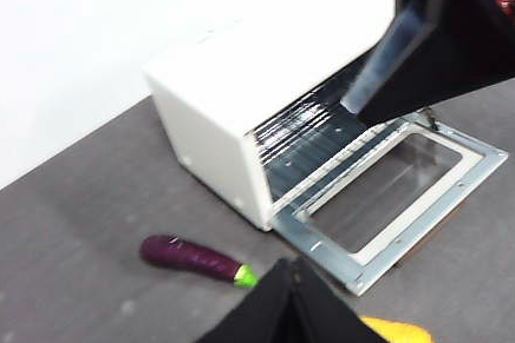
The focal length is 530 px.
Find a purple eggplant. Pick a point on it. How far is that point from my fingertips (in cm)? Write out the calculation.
Where the fingertips would meet: at (294, 295), depth ≈ 12.3 cm
Purple eggplant: at (167, 251), depth ≈ 67.4 cm
Forward = object depth - fingertip depth = 67.4 - 12.3 = 55.1 cm
Right of the fingertips ≈ -15.5 cm
Down from the fingertips ≈ 7.7 cm
Straight-line distance = √(forward² + right² + down²) = √(55.1² + (-15.5)² + 7.7²) = 57.8 cm
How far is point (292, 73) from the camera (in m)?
0.618
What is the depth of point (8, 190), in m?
0.845
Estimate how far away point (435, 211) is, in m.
0.649
